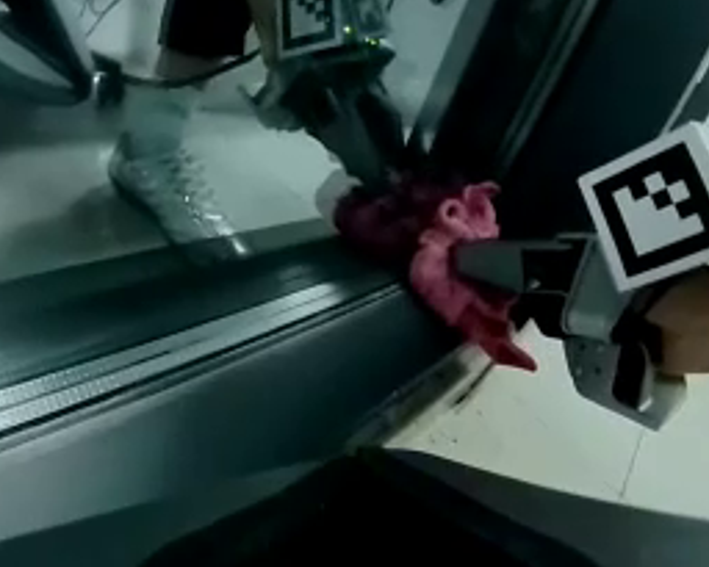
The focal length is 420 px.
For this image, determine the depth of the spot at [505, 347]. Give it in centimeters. Roughly 29.9 centimeters from the viewpoint.
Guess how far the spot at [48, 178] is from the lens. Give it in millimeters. Close to 525 millimeters.
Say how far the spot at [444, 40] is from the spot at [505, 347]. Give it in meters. Approximately 1.274 meters.
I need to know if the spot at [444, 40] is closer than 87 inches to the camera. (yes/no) yes
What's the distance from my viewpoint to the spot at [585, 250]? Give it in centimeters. Approximately 21.2 centimeters.
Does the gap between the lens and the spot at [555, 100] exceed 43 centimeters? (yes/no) no
